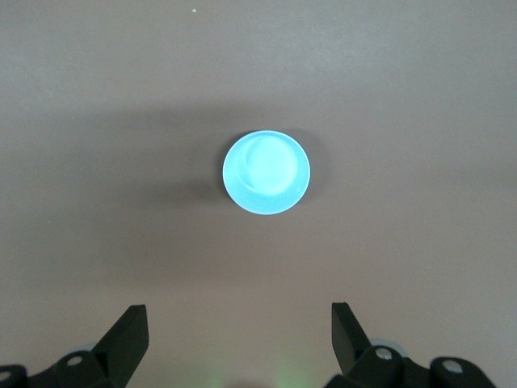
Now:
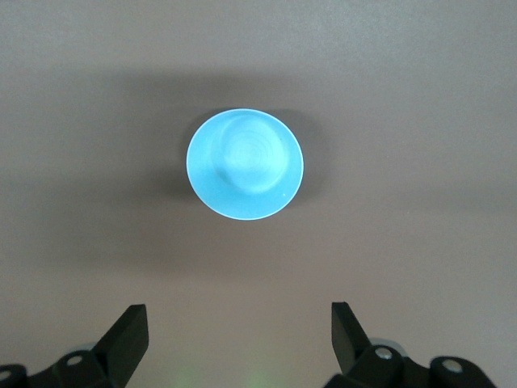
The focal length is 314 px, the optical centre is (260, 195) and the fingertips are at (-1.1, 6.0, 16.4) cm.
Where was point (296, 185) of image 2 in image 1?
[305, 184]
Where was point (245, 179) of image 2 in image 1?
[265, 183]
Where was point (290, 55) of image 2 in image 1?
[290, 86]
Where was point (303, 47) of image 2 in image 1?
[299, 79]
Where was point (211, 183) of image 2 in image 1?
[239, 189]
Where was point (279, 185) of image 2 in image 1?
[292, 186]
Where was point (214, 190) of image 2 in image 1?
[242, 194]
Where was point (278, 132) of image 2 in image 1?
[287, 146]
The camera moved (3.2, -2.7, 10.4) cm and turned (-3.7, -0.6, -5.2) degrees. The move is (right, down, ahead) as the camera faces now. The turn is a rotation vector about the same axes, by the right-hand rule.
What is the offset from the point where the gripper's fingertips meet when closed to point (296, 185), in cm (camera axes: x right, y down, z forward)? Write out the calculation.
In image 1: (305, 184)
Lens distortion: small
Corrected for the turn = (305, 184) rotated by (3.7, 0.6, 5.2) degrees = (310, 168)
Disparity in y = 168 - 185 = -17 px
Pixels from centre = 168 - 195 = -27 px
Depth = (focal length · move down - pixels from centre · move ahead) / disparity = (314 · (-2.7) - (-27) · 10.4) / (-17) = (-847.8 - (-280.8)) / (-17) = -567 / (-17) = 33.4 cm
Right of the camera = (x - centre x) · depth / focal length = (296 - 260) · 33.4 / 314 = 3.8 cm
Down from the camera = (y - centre y) · depth / focal length = (185 - 195) · 33.4 / 314 = -1.1 cm
Offset = (right, down, depth) - fingertips = (3.8, -1.1, 33.4) - (-1.1, 6.0, 16.4) = (4.9, -7.1, 17.0) cm
Would closing now pinch that exact spot? no
